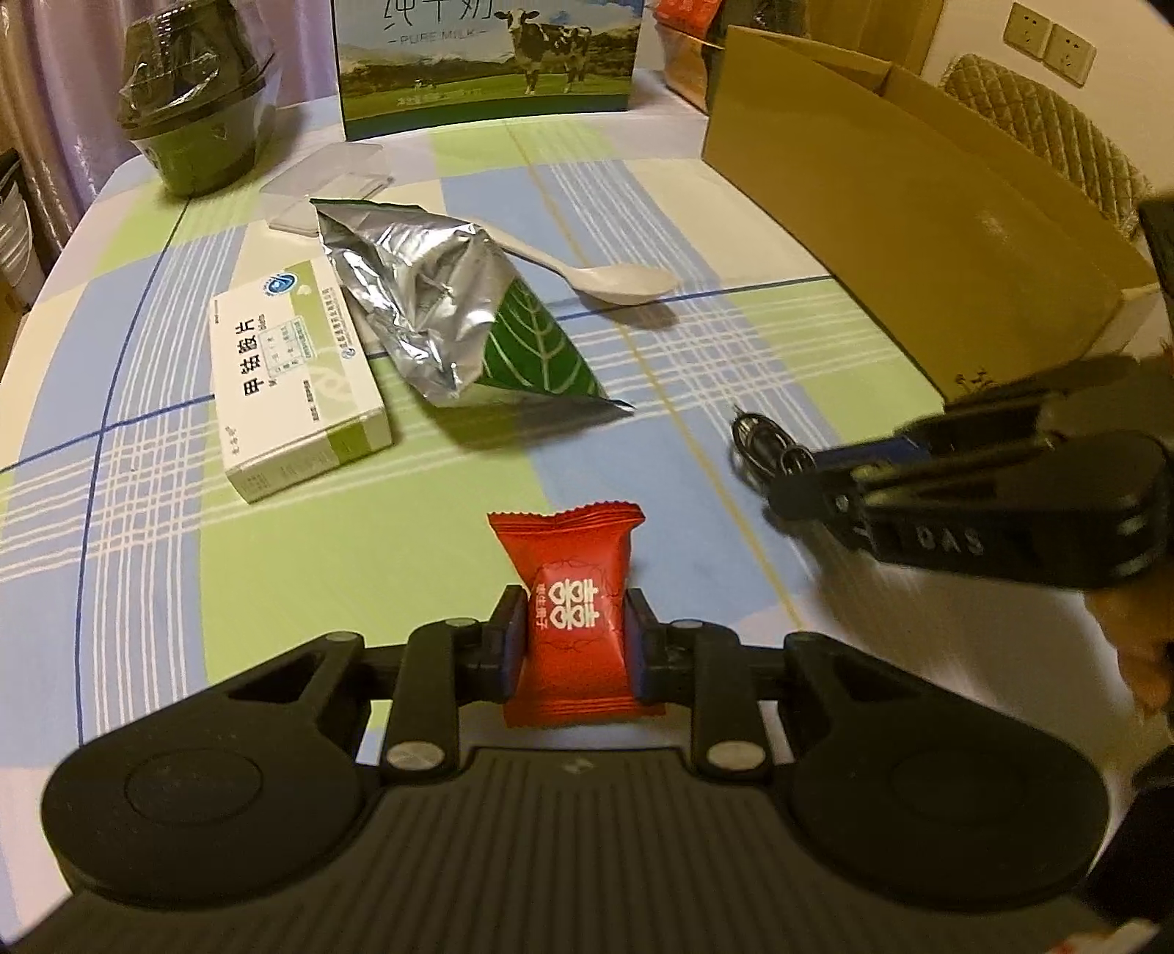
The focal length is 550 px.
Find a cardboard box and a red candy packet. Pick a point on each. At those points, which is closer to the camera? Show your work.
Cardboard box: at (299, 405), depth ≈ 19.1 cm
Red candy packet: at (569, 558), depth ≈ 14.6 cm
Depths: 14.6 < 19.1
Closer to the camera: red candy packet
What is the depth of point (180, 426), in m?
0.207
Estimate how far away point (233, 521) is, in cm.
18.6
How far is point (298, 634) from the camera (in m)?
0.166
